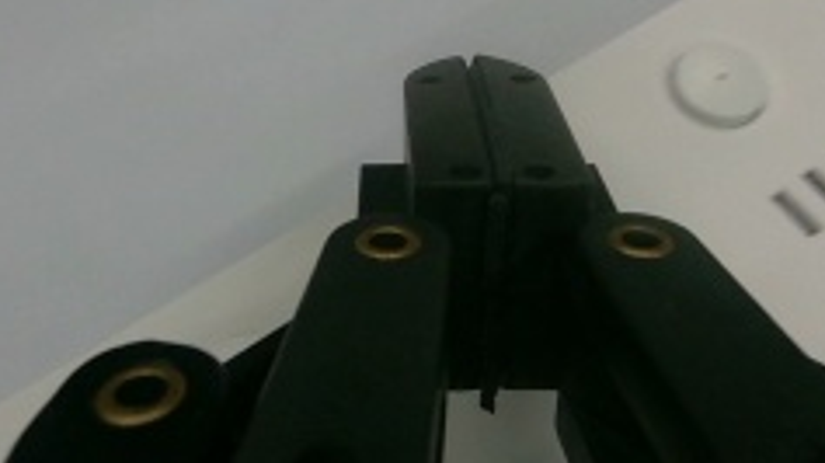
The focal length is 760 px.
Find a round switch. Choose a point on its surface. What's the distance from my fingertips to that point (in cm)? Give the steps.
Where the fingertips would meet: at (451, 131), depth ~ 10.8 cm
Round switch: at (718, 81), depth ~ 12.0 cm
Forward = object depth - fingertip depth = 12.0 - 10.8 = 1.2 cm
Right of the fingertips ~ 4.3 cm
Down from the fingertips ~ -0.8 cm
Distance = sqrt(forward**2 + right**2 + down**2) = sqrt(1.2**2 + 4.3**2 + (-0.8)**2) = 4.5 cm
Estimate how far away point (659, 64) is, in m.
0.124
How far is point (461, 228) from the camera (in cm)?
8.4
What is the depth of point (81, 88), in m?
0.162
